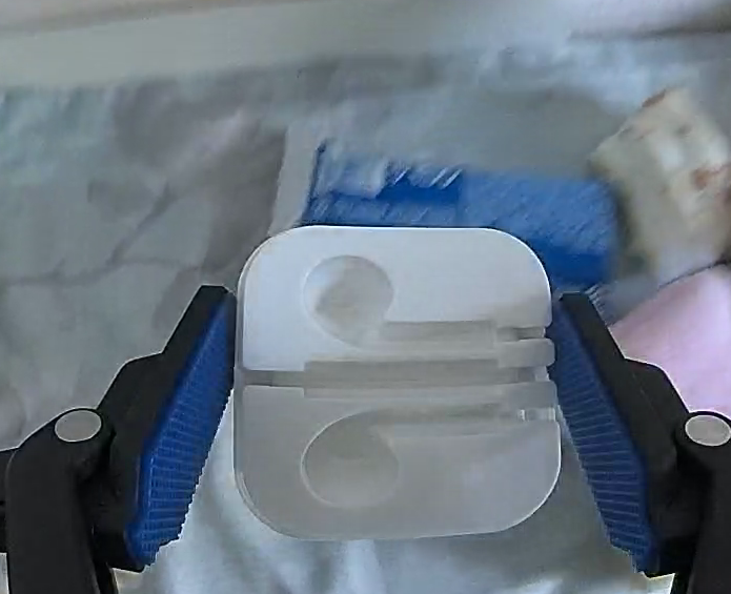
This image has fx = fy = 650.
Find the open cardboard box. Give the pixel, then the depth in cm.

no open cardboard box in view

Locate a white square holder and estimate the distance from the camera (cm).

(394, 390), 11.8 centimetres

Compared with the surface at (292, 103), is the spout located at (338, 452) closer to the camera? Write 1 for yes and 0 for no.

not in the image

